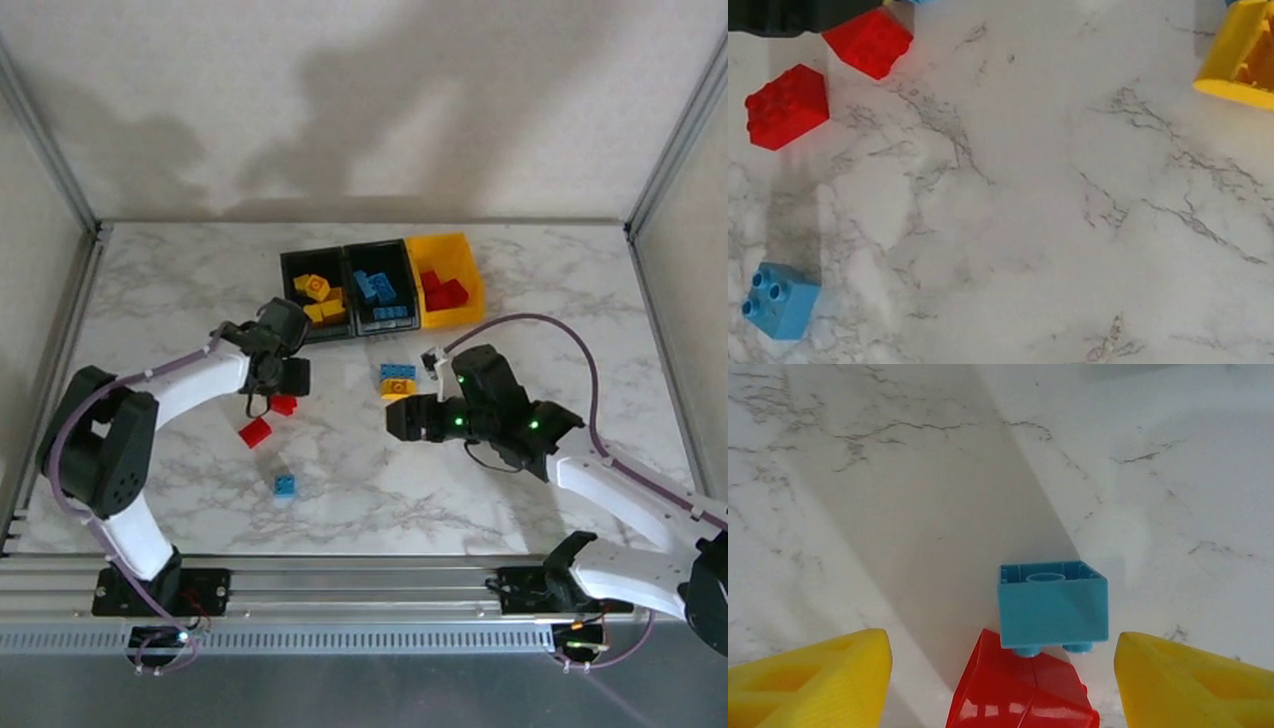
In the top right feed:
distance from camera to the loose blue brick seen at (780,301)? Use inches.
11.6
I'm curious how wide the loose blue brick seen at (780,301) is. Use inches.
1.4
